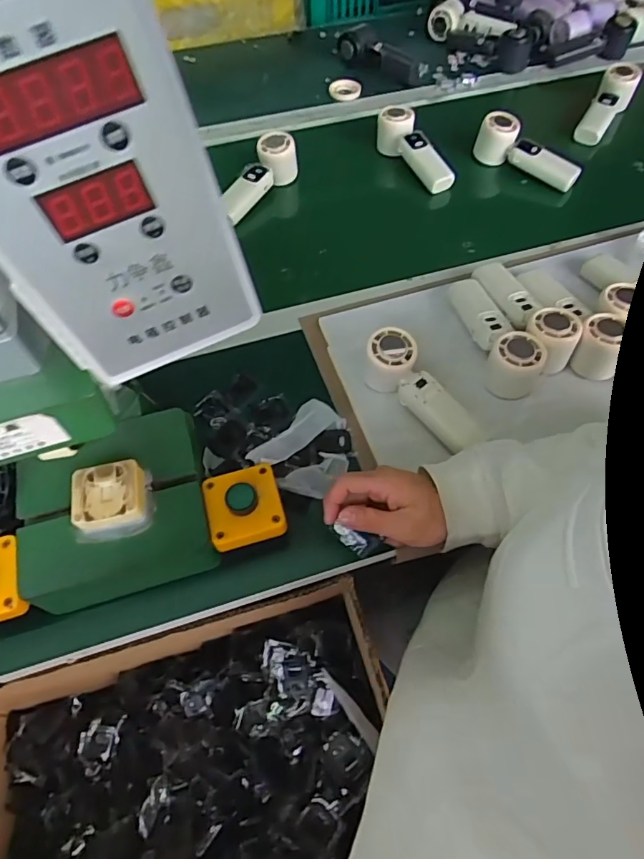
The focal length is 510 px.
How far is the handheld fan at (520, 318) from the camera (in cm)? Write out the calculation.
Edges: (487, 265), (564, 368)
Actual span: about 15.5 cm
Span in pixels = sqrt((564 - 487)^2 + (368 - 265)^2) = 129 px
Depth = focal length * actual span / span in pixels = 510 * 15.5 / 129 = 61.3 cm
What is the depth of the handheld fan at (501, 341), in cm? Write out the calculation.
Edges: (472, 279), (523, 398)
Actual span: about 15.1 cm
Span in pixels = sqrt((523 - 472)^2 + (398 - 279)^2) = 129 px
Depth = focal length * actual span / span in pixels = 510 * 15.1 / 129 = 59.7 cm
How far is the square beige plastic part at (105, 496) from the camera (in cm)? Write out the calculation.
Edges: (70, 496), (148, 496)
Actual span: about 7.0 cm
Span in pixels = 148 - 70 = 78 px
Depth = focal length * actual span / span in pixels = 510 * 7.0 / 78 = 45.8 cm
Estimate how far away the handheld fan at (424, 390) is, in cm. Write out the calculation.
Edges: (371, 335), (458, 452)
Actual span: about 15.7 cm
Span in pixels = sqrt((458 - 371)^2 + (452 - 335)^2) = 146 px
Depth = focal length * actual span / span in pixels = 510 * 15.7 / 146 = 54.8 cm
